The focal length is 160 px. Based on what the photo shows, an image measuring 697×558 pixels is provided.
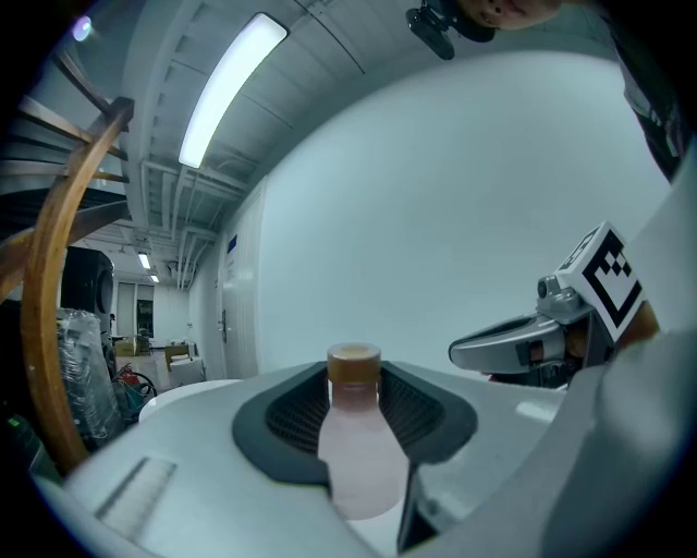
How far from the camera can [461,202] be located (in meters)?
0.353

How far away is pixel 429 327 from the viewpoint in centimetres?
37.7

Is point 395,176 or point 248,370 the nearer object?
point 395,176

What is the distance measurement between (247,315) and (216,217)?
5.129 ft

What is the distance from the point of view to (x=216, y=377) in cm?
156.7

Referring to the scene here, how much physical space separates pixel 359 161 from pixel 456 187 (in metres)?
0.374

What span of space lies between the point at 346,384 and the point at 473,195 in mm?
484

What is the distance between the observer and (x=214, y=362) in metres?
1.599

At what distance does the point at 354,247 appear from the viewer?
20.76 inches

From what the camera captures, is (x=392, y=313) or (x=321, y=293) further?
(x=321, y=293)

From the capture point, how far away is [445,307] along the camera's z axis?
36.1 centimetres

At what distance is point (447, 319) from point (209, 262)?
2799 mm

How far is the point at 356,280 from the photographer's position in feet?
1.678

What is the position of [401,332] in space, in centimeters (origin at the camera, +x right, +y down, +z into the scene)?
(13.2, 13.9, 41.6)

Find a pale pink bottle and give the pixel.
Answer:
[358, 447]

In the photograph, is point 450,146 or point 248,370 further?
point 248,370

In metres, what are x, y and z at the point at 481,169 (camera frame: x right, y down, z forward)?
(0.344, -0.293, 0.319)

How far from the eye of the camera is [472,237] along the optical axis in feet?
1.106
